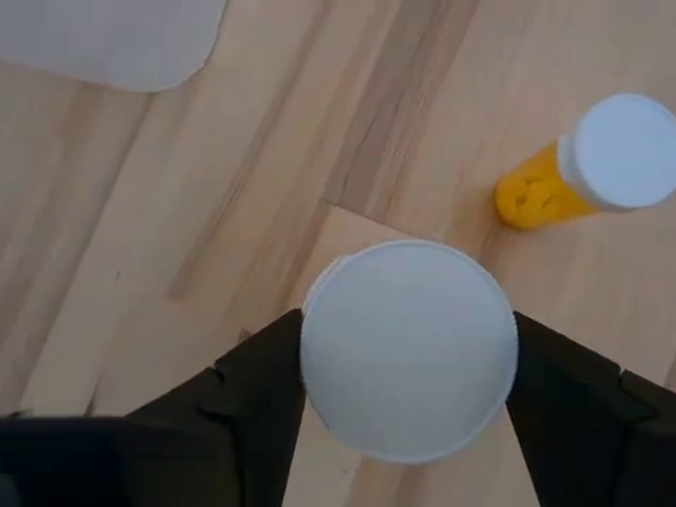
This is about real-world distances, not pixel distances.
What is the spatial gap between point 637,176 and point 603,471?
71 millimetres

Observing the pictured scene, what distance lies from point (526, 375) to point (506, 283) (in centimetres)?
8.2

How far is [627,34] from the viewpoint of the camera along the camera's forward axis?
0.555 ft

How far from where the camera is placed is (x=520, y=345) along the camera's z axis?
0.089 m

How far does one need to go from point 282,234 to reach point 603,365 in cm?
11.3

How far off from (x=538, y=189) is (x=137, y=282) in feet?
0.441

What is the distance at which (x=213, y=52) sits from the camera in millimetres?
167

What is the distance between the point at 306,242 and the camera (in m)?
0.163

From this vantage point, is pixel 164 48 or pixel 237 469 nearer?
pixel 237 469

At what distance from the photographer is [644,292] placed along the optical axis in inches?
6.41

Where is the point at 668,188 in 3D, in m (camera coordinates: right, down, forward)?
(0.077, -0.015, 0.101)

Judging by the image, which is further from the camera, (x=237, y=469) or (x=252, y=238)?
(x=252, y=238)

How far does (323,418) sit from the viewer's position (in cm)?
9.4

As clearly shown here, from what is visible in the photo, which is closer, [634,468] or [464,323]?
[634,468]

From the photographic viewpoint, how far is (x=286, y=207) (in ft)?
0.538

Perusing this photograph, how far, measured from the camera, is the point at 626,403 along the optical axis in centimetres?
6.2

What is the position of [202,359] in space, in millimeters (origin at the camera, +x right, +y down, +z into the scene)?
(-47, 37, 161)

